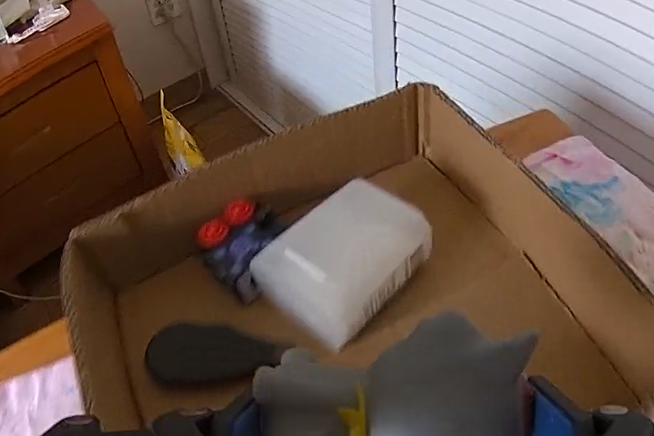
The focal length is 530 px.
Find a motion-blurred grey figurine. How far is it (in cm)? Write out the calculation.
Location: (432, 418)
Opposite edges: (261, 406), (524, 420)
Span in pixels = √((524 − 261)² + (420 − 406)²) = 263 px
Physical span ≈ 6.4 cm
Depth = focal length × physical span / span in pixels = 530 × 6.4 / 263 = 12.9 cm
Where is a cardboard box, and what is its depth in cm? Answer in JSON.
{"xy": [515, 261], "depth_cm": 31.1}
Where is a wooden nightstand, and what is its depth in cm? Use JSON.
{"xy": [43, 143], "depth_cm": 80.8}
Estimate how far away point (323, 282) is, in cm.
26.0
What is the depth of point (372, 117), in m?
0.33
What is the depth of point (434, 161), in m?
0.37
